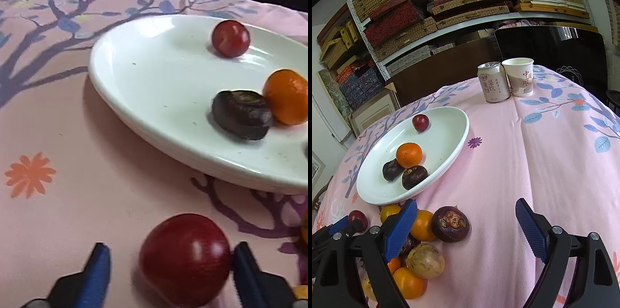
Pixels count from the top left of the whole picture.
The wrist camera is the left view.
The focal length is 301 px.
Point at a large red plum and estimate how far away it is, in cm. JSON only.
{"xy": [184, 260], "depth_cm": 10.9}
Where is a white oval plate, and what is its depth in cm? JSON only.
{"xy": [156, 75], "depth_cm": 25.0}
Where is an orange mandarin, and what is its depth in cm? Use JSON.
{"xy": [291, 96], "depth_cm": 20.3}
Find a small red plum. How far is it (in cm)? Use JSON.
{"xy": [231, 39], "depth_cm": 28.0}
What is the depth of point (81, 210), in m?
0.16
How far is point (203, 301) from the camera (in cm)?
11.4
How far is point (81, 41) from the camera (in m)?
0.28
